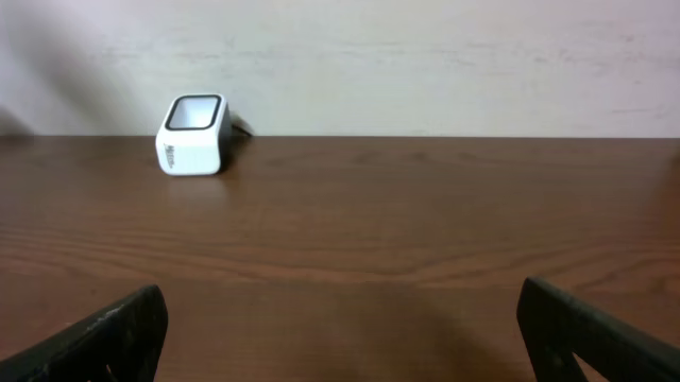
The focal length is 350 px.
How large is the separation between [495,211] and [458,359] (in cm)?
20.5

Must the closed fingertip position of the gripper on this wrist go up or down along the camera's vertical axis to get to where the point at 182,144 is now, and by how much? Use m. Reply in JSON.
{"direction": "up", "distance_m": 0.096}

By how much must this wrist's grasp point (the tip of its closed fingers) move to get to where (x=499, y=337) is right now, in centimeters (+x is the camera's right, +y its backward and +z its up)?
(12.6, -17.0, -8.0)

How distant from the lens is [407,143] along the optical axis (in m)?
0.572

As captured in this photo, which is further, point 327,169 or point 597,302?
point 327,169

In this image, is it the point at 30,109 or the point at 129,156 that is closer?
the point at 129,156

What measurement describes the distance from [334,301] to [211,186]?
264 mm

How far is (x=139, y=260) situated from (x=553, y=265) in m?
0.410

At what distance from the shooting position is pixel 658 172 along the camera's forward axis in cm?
47.1

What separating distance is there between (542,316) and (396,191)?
364mm

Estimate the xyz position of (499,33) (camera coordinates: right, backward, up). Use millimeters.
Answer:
(246, -516, 236)

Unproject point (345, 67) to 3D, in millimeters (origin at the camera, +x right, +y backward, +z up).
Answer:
(14, -554, 197)

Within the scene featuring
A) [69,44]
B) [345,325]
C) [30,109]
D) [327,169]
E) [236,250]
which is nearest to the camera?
[345,325]

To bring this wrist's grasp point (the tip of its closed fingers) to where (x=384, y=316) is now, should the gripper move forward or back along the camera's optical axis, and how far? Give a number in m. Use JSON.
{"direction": "forward", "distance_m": 0.190}

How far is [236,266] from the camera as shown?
341 millimetres

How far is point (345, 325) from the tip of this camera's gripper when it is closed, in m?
0.199

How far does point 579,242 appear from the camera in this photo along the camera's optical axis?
0.353 meters

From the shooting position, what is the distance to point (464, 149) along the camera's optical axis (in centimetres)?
54.7

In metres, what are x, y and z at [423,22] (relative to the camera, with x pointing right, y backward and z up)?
(0.130, -0.514, 0.250)

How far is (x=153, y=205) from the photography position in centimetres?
43.9

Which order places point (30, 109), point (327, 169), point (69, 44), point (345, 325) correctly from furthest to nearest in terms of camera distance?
point (30, 109)
point (69, 44)
point (327, 169)
point (345, 325)

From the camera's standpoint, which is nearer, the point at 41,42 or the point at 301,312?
the point at 301,312

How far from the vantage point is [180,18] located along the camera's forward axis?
0.532 m

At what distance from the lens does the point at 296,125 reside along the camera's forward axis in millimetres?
612

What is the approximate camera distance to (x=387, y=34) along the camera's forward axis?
526 mm

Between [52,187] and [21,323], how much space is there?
0.263m

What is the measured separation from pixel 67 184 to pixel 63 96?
0.737ft
